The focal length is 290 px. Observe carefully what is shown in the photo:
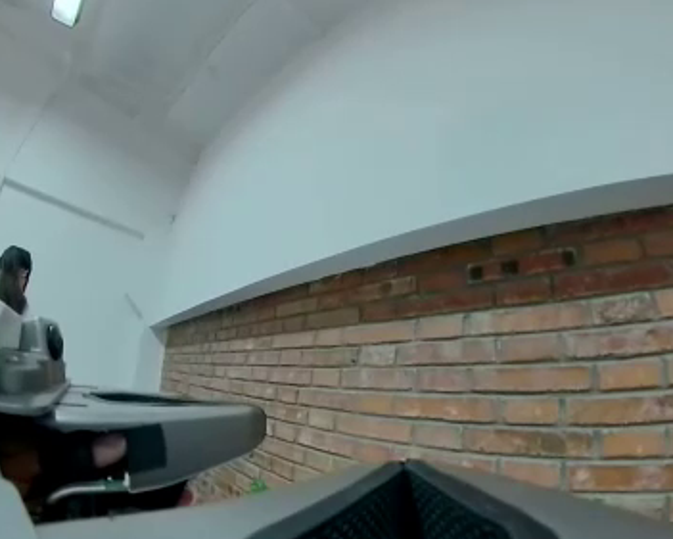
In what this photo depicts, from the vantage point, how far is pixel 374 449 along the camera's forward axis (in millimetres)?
576

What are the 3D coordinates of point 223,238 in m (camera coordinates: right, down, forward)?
(-0.491, -0.138, 1.282)

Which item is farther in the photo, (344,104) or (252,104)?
(252,104)

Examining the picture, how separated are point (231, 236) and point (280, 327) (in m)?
0.464

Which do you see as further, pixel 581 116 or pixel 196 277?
pixel 196 277

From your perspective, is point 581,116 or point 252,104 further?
point 252,104

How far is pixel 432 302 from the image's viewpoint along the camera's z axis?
24.22 inches

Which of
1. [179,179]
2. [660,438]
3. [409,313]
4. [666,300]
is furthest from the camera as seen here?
[179,179]

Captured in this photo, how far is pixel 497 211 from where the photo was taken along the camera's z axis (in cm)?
44.4

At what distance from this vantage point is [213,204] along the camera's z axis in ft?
5.264

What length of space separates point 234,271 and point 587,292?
1055 millimetres

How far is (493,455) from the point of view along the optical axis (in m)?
0.397

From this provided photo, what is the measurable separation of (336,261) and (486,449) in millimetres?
542

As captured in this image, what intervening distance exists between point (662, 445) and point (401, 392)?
0.509 meters

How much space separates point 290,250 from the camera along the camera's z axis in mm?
835

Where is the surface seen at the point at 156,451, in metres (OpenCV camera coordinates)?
(-0.074, 0.066, 0.095)

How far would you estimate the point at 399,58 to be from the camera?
82.8cm

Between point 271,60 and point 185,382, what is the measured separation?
205.8cm

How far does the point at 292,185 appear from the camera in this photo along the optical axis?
0.972 m

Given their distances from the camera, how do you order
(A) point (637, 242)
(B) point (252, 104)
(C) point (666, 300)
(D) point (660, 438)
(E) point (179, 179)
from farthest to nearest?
1. (E) point (179, 179)
2. (B) point (252, 104)
3. (A) point (637, 242)
4. (C) point (666, 300)
5. (D) point (660, 438)

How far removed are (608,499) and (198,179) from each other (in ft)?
8.843

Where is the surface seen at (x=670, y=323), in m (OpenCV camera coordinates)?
(0.523, 0.064, 0.267)

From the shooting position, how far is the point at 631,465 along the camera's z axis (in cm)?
23.1
